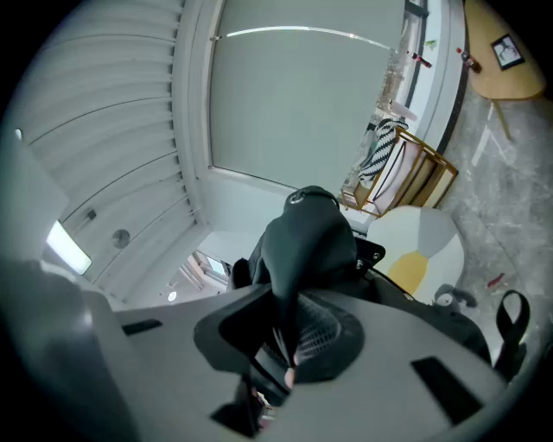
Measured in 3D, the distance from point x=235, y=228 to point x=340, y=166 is 1.81 metres.
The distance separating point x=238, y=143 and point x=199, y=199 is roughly 1.12 metres.
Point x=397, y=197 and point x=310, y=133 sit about 0.95 metres from each other.
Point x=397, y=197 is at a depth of 0.77 metres.
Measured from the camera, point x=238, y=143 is 1.41 metres away.
